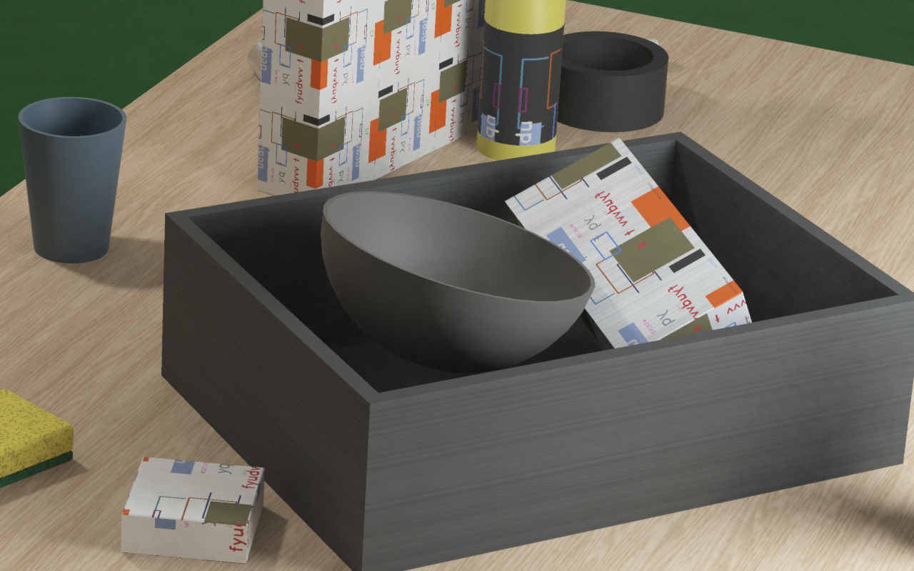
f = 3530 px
Tell me if the spot at (698, 131) is farther away than the bowl near (454, 258).
yep
Please tell me the depth of the spot at (223, 525) as seen from the camera. Measure in metres. Reply in plain English.
The spot at (223, 525) is at a depth of 2.14 m.
I'm trying to figure out if the spot at (605, 68) or the box near (630, 251) is closer to the camera. Which? Reply in plain English.
Between the spot at (605, 68) and the box near (630, 251), the one more in the foreground is the box near (630, 251).
How far does the cup near (71, 175) lie from the point of view of this shot? Measure in metres. Reply in plain English.
Relative to the camera, the cup near (71, 175) sits at a depth of 2.50 m.
